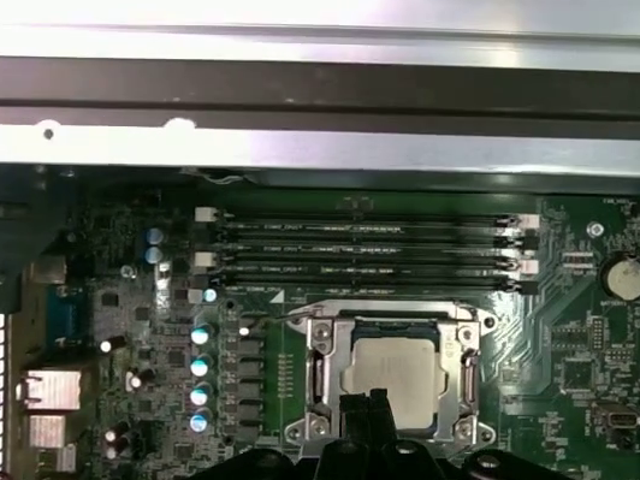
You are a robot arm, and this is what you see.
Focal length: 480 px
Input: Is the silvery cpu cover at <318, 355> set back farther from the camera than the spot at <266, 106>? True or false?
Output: true
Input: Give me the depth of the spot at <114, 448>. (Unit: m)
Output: around 0.224 meters
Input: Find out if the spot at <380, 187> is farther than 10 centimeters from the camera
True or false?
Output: true
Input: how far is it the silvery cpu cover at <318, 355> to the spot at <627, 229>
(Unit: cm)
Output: around 16.4 centimeters
